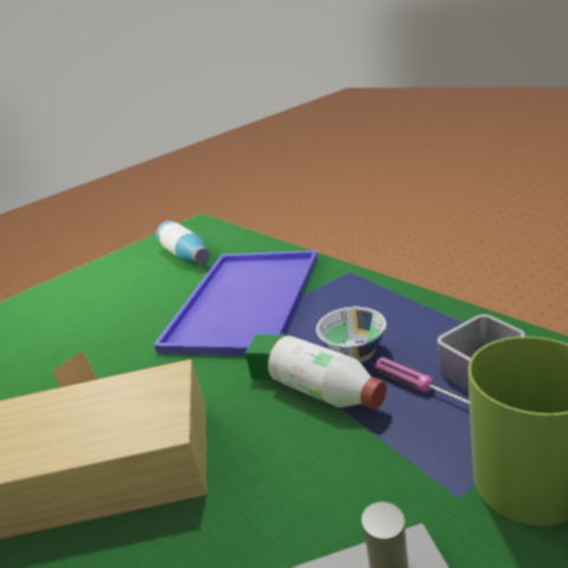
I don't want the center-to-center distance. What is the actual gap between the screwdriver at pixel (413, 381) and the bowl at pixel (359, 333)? approximately 1.5 cm
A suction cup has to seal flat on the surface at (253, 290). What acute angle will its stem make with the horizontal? approximately 90 degrees
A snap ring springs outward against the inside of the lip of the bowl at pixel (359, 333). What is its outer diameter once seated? approximately 8.0 cm
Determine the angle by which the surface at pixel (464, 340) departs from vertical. approximately 0 degrees
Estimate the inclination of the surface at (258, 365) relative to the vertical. approximately 0 degrees
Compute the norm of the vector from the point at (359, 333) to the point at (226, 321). approximately 20.3 cm
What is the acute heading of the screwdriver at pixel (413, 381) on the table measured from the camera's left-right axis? approximately 46 degrees
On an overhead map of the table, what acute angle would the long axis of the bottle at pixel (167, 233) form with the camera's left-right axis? approximately 57 degrees
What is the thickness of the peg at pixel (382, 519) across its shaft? approximately 3.0 cm
